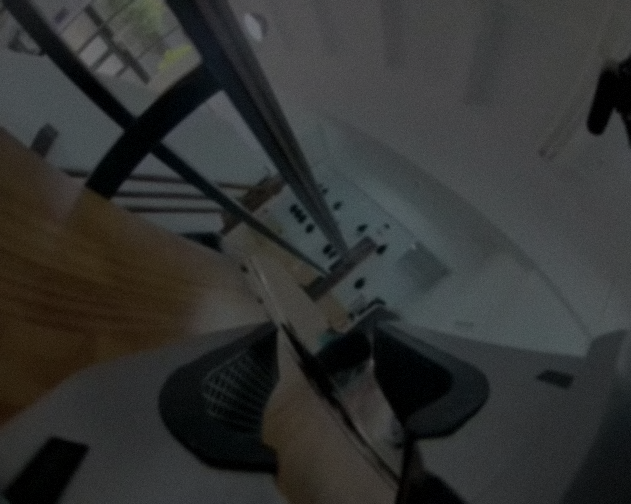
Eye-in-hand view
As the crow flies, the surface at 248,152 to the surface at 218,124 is 0.5 meters.
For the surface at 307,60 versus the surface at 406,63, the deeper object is the surface at 307,60.
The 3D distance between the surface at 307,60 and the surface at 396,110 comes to 2.8 meters.
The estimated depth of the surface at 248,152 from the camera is 2.0 meters.
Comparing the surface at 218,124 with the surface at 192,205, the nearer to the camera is the surface at 218,124.
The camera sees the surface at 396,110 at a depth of 2.0 meters.
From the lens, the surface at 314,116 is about 2.9 meters away.
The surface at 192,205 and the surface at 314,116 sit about 2.4 meters from each other.
